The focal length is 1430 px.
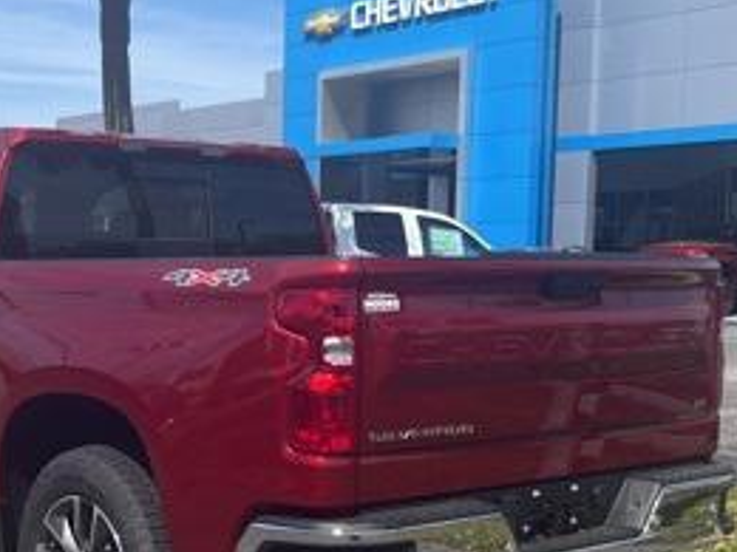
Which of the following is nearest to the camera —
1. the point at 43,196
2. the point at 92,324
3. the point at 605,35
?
the point at 92,324

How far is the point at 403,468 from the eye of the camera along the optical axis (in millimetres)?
3998

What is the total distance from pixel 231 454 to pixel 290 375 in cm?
33

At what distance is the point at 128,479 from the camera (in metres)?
4.38

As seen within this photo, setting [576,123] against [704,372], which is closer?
[704,372]

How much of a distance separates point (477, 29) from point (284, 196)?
2998cm

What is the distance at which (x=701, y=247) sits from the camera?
30943mm

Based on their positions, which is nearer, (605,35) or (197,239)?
(197,239)

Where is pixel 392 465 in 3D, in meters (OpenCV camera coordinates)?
(0.07, 0.53, 3.96)

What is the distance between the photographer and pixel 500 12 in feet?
115

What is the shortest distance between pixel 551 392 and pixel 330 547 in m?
0.95

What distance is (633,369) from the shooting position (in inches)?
187

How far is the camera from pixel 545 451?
441cm

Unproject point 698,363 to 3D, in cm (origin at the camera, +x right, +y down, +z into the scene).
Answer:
(115, 31, 509)

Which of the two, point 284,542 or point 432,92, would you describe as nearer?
point 284,542

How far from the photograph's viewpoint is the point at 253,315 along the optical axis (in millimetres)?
3961

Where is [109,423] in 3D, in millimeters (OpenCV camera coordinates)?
(-859, 487, 4667)

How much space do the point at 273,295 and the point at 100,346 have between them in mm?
828

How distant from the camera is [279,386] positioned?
3889 millimetres

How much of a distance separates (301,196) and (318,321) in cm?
257

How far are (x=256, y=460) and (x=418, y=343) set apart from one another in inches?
21.8

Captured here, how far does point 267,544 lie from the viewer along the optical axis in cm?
390

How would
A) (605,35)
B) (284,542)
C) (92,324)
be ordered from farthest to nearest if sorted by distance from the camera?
(605,35), (92,324), (284,542)
